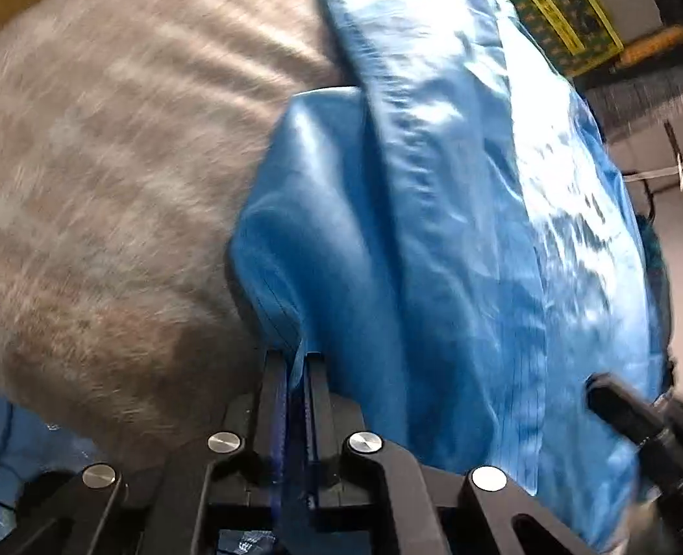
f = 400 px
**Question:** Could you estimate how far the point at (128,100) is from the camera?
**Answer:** In camera coordinates, the point at (128,100) has a depth of 13.5 cm.

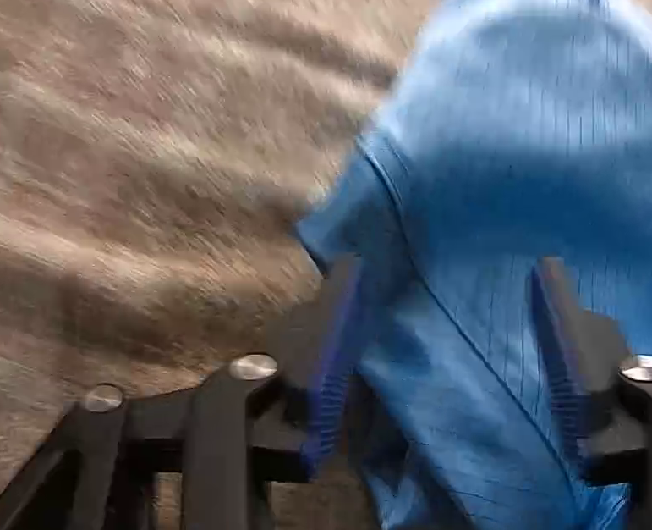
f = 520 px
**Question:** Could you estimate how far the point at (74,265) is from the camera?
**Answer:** In camera coordinates, the point at (74,265) has a depth of 13.0 cm.

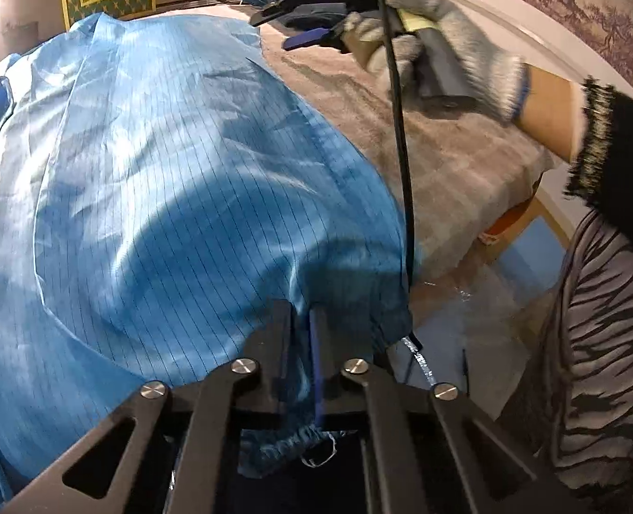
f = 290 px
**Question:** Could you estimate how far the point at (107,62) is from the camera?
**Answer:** In camera coordinates, the point at (107,62) has a depth of 21.7 cm.

